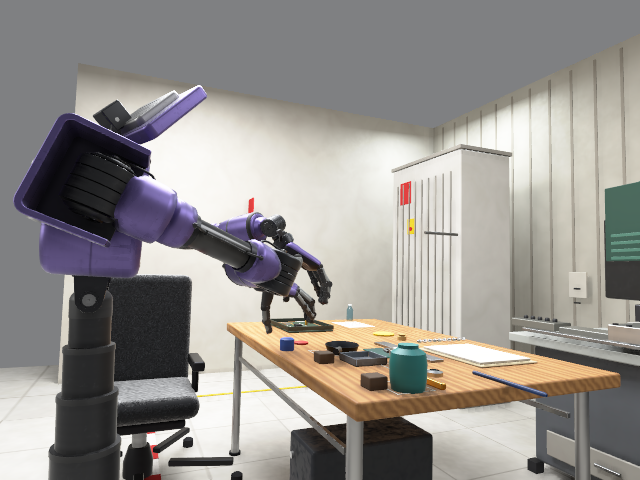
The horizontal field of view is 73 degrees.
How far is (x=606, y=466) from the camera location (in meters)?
2.046

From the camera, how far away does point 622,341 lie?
1.976 metres

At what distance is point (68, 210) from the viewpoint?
0.933m

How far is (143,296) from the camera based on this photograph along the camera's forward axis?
237.5 centimetres

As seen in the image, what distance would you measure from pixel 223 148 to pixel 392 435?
12.254ft

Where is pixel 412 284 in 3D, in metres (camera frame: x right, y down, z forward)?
(0.880, 0.423, 4.115)

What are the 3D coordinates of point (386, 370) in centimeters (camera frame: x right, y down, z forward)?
(22.8, 44.7, 148.1)

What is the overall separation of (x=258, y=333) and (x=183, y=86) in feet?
10.683

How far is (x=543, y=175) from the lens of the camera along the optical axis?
4150 mm

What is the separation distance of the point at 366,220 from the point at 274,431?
2951 mm

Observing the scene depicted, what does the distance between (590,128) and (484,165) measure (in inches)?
39.20

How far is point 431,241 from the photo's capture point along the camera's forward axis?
3882mm

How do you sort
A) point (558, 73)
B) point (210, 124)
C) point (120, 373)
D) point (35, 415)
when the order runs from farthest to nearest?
point (210, 124)
point (558, 73)
point (35, 415)
point (120, 373)

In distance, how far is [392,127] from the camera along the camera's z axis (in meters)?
5.495

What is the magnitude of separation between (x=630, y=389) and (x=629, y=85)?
2633 mm

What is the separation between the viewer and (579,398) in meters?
1.576

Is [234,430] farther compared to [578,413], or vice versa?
[234,430]

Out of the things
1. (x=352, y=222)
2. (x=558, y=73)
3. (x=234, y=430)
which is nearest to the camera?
(x=234, y=430)

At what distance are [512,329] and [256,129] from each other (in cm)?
343.1

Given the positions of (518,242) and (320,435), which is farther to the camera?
(518,242)

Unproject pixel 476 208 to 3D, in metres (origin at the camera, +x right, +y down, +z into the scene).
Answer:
(1.310, -0.264, 3.621)

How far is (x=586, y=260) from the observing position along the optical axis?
371.4 cm

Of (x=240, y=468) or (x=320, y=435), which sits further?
(x=240, y=468)
